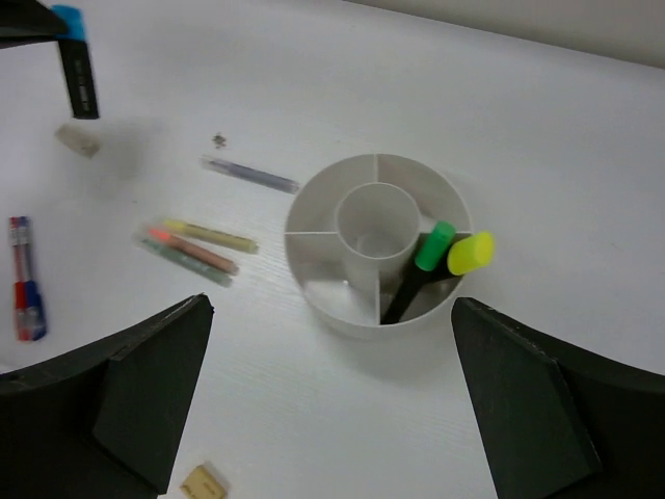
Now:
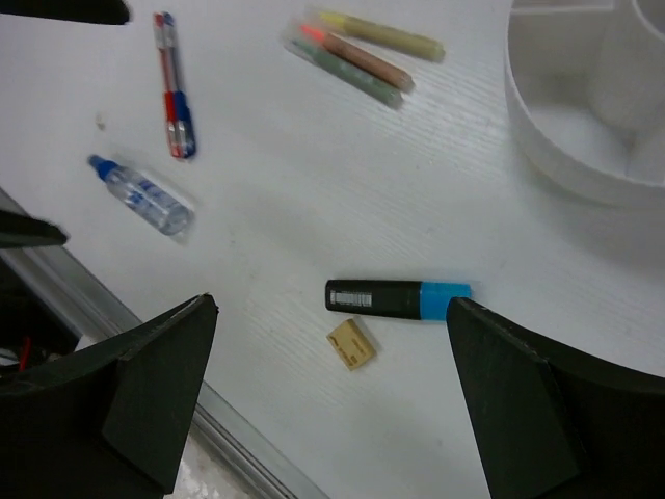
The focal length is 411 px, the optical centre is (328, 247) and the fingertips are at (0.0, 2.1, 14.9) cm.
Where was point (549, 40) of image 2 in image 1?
[311, 245]
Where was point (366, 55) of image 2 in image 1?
[202, 250]
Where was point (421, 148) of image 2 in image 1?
[248, 314]
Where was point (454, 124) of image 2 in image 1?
[269, 295]
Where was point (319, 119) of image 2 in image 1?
[166, 298]
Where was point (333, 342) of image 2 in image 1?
[185, 491]
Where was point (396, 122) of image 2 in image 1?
[227, 296]
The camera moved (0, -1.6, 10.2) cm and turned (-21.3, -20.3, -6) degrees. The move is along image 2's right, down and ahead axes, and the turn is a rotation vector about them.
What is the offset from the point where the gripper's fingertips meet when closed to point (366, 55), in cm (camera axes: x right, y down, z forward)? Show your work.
In image 1: (202, 250)
Lens distortion: small
Corrected for the turn = (202, 250) rotated by (21.3, 20.3, 6) degrees = (358, 86)
Parallax in y = 86 - 55 = 31 px
Pixels from centre = 86 - 247 = -161 px
Depth = (focal length * move down - pixels from centre * move ahead) / parallax = (411 * (-1.6) - (-161) * 10.2) / 31 = (-657.6 - (-1642.2)) / 31 = 984.6 / 31 = 31.8 cm
Right of the camera = (x - centre x) * depth / focal length = (366 - 328) * 31.8 / 411 = 2.9 cm
Down from the camera = (y - centre y) * depth / focal length = (55 - 247) * 31.8 / 411 = -14.9 cm
Offset = (right, down, depth) - fingertips = (2.9, -14.9, 31.8) - (0.0, 2.1, 14.9) = (2.9, -17.0, 16.9) cm
Is that point where the fingertips would close? no
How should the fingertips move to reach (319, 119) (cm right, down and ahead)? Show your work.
In image 1: (166, 298)
Lens distortion: small, but there's too little parallax to triangulate reliably
Depth: about 33.0 cm
Right of the camera = (x - centre x) * depth / focal length = (319 - 328) * 33.0 / 411 = -0.7 cm
Down from the camera = (y - centre y) * depth / focal length = (119 - 247) * 33.0 / 411 = -10.3 cm
Offset = (right, down, depth) - fingertips = (-0.7, -10.3, 33.0) - (0.0, 2.1, 14.9) = (-0.7, -12.4, 18.1) cm
Is that point where the fingertips would close? no
